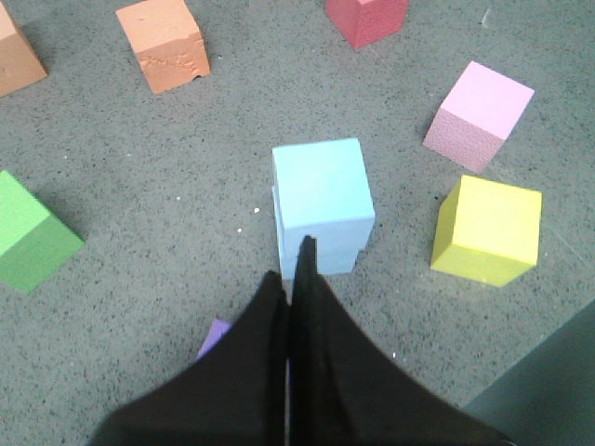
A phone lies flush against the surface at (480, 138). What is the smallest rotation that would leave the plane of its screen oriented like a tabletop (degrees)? 89
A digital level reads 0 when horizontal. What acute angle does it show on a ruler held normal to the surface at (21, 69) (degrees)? 3
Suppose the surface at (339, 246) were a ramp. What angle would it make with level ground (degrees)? 90
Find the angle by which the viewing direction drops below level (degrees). 67
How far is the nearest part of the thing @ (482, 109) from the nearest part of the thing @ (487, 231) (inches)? 1.6
